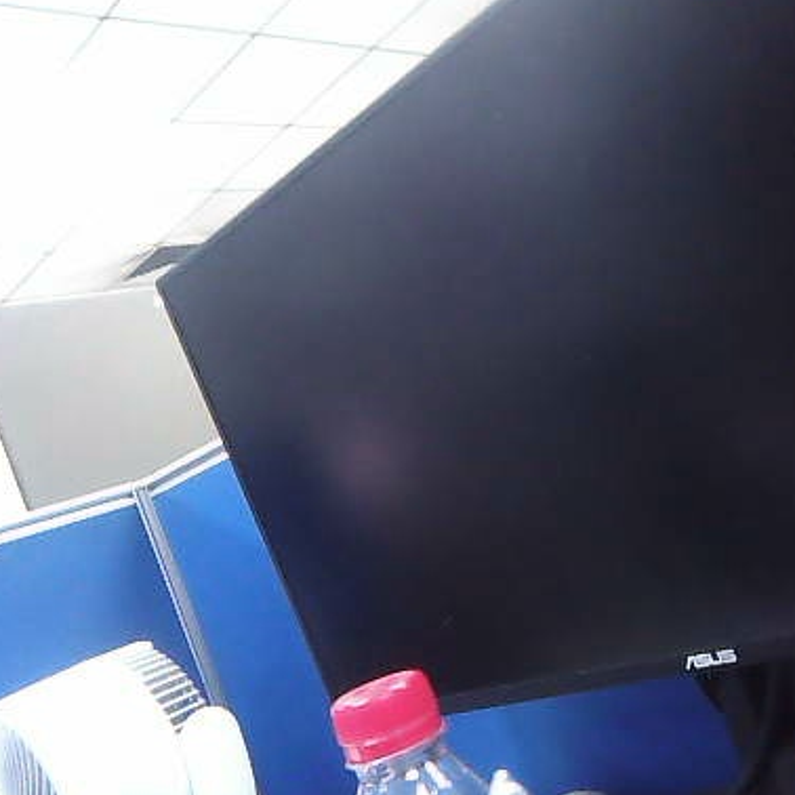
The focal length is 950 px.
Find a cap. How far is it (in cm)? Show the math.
Position in the image: (383, 714)
Edge pixels: (338, 736), (438, 699)
Span in the image = √((438 - 338)² + (736 - 699)²) = 107 px
Real span ≈ 3.0 cm
Depth = focal length × real span / span in the image = 950 × 3.0 / 107 = 26.6 cm
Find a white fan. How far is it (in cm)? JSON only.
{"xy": [87, 781], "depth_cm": 72.2}
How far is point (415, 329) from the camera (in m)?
0.564
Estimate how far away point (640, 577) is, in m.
0.513
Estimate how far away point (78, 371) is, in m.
1.845
